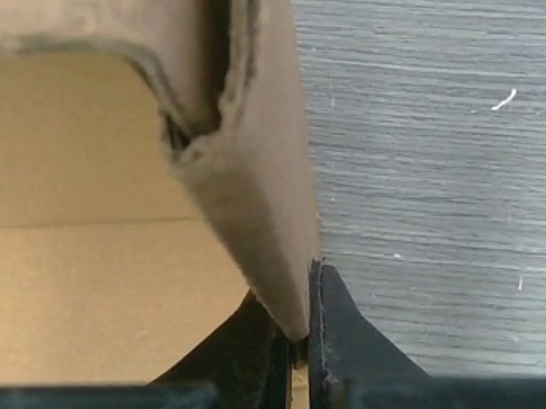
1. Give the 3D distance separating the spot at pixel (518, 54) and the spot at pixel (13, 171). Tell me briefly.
It's about 0.186 m.
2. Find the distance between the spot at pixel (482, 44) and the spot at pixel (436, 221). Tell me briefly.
The distance is about 0.072 m.
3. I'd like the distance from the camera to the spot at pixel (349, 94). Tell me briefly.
The depth is 0.233 m.
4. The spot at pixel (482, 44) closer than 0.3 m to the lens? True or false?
True.
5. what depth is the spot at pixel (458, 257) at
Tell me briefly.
Depth: 0.214 m.
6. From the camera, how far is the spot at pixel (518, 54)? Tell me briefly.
Depth: 0.229 m.
